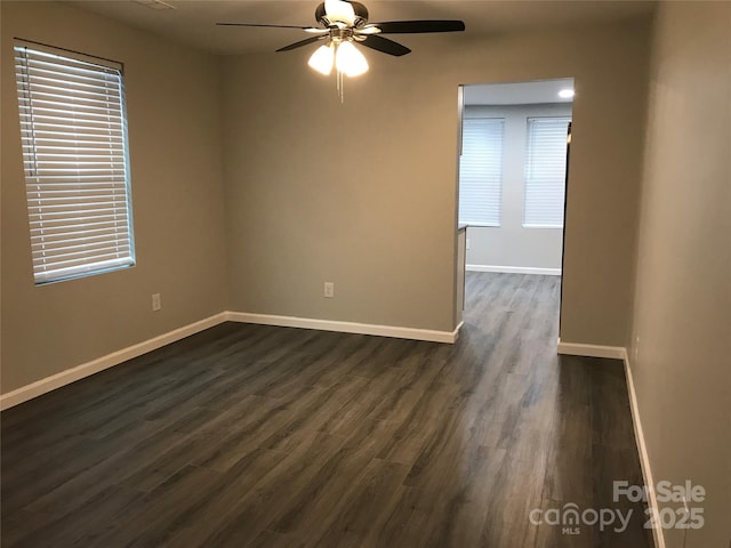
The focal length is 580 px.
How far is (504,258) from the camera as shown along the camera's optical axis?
318 inches

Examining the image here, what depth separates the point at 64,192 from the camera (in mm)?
3686

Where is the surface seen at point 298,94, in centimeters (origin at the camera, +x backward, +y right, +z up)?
(-485, -56, 152)

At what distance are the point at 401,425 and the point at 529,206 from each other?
5.42 metres

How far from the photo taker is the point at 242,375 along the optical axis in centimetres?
397

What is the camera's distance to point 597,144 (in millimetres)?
4094

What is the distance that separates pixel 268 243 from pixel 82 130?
184 cm

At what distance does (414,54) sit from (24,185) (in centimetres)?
284

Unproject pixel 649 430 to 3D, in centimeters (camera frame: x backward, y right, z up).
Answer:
(-256, 126, -70)

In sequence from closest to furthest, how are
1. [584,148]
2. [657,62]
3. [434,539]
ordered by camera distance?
[434,539] → [657,62] → [584,148]

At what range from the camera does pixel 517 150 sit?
7.79m

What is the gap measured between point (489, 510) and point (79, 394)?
8.56 ft

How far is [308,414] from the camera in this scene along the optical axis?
10.8 feet

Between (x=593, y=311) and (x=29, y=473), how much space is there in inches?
145

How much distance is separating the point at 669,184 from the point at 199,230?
146 inches

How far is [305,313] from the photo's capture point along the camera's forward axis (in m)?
5.17

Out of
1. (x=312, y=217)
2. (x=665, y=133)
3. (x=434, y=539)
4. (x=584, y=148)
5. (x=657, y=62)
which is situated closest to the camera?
(x=434, y=539)

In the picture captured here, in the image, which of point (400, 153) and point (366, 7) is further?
point (400, 153)

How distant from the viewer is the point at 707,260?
1.57m

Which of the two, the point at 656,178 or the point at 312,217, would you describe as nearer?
the point at 656,178

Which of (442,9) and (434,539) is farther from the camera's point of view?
(442,9)

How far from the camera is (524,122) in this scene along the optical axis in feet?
25.2

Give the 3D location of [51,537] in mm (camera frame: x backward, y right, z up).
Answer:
(-2193, -1194, -1003)
